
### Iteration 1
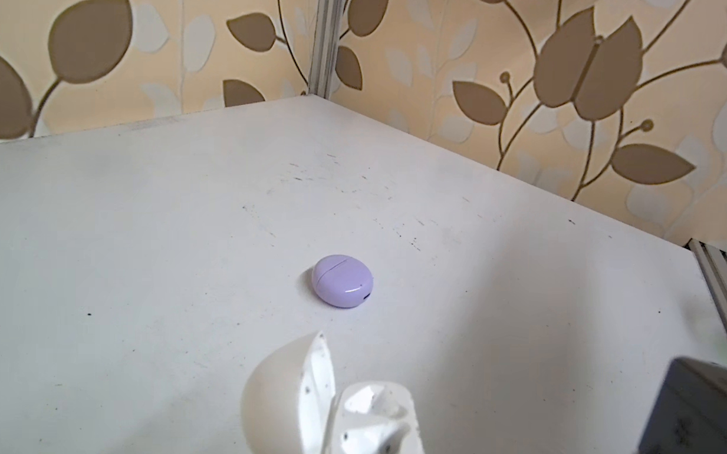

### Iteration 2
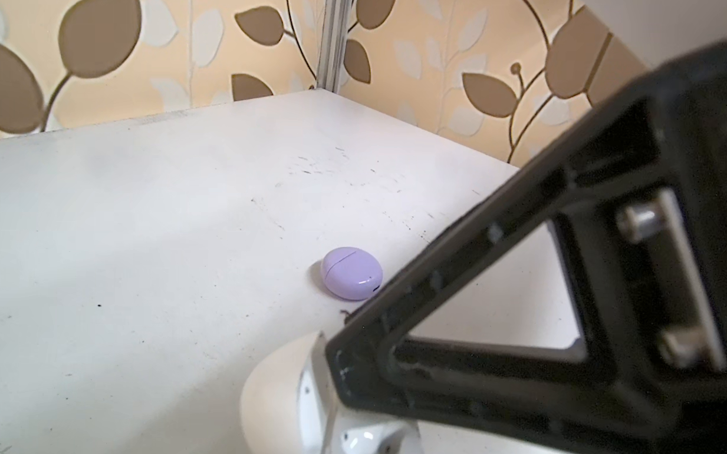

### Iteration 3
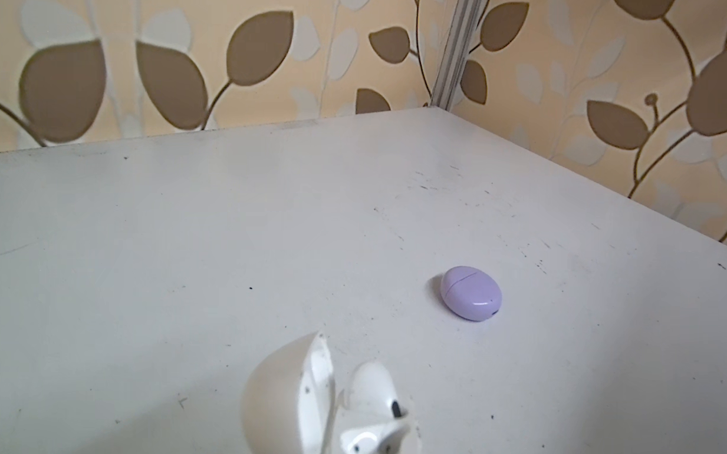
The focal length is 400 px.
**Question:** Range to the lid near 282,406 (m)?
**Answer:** 0.083

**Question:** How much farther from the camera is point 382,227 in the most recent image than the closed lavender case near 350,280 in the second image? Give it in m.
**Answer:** 0.096

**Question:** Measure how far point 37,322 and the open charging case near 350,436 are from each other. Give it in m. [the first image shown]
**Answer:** 0.257

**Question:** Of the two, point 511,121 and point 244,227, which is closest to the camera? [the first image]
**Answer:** point 244,227

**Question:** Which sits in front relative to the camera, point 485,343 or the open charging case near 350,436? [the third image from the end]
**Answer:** open charging case near 350,436

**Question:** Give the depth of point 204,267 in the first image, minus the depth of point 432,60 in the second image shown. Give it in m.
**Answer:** -0.437

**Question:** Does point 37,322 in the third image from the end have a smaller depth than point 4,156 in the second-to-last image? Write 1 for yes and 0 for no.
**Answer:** 1

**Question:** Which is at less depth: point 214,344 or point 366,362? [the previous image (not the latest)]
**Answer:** point 366,362

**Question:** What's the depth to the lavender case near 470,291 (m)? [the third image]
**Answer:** 0.300

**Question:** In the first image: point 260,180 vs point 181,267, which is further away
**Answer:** point 260,180

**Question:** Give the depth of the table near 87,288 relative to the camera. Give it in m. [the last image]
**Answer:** 0.258

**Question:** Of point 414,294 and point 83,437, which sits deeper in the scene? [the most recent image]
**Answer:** point 414,294

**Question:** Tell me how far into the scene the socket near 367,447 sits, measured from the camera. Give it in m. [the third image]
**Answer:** 0.078

